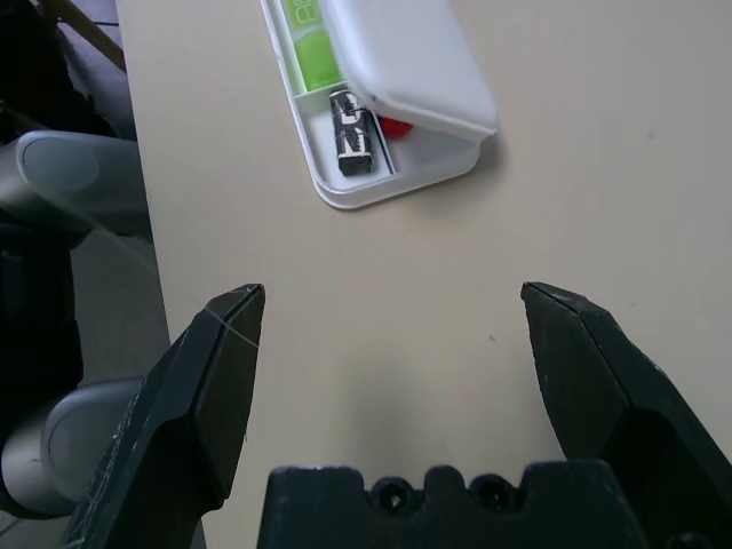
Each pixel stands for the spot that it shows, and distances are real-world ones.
1. What distance is there between the spot at pixel column 518, row 25 and the spot at pixel column 159, row 164?
20.8 centimetres
2. Please compare the spot at pixel column 636, row 458 and the spot at pixel column 518, row 25 and say which is nearer to the camera.
the spot at pixel column 636, row 458
3. Camera-to-spot at pixel column 195, row 29 range?
26.9 centimetres
4. From this vantage point, how far off is the spot at pixel column 372, row 150?
21.6 centimetres
5. What's the distance to the spot at pixel column 579, row 63 from the camera position?
22.8 centimetres
6. please estimate depth for the spot at pixel column 159, row 164
24.6 centimetres
7. What distance separates the spot at pixel column 325, row 223 from the camera?
22.3 centimetres
8. How long would a straight line from the spot at pixel column 372, row 150 to the spot at pixel column 195, row 29 be?
14.7 centimetres
